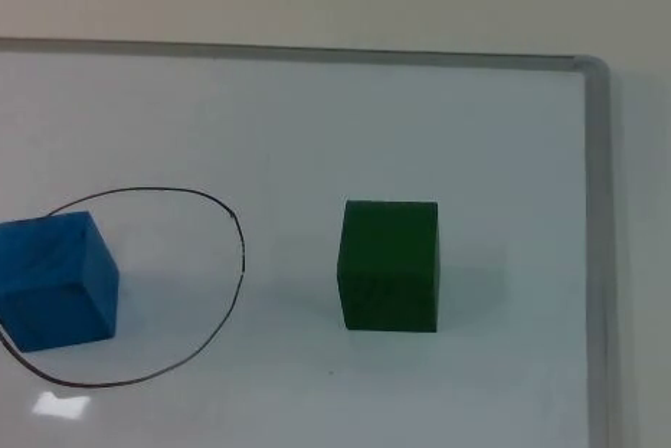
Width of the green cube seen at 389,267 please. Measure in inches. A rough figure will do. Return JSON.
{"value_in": 2}
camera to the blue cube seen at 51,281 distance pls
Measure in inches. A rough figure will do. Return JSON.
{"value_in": 17}
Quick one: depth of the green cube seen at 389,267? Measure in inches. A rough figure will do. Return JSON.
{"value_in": 17}
